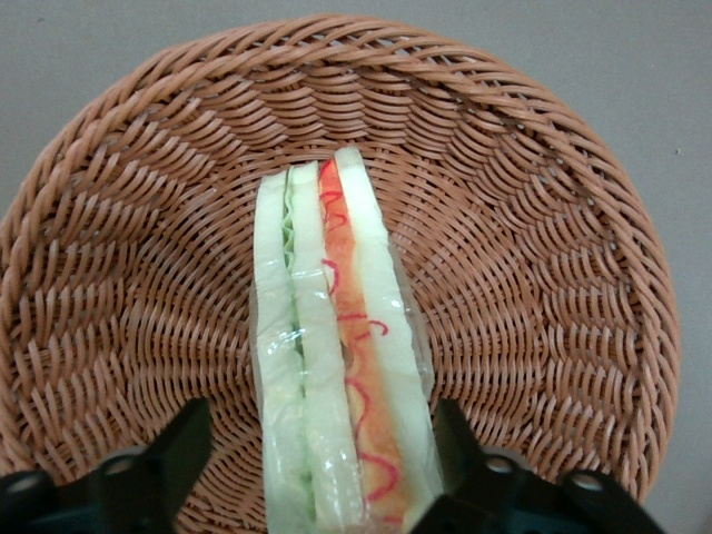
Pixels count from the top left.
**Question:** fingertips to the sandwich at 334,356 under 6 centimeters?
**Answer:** yes

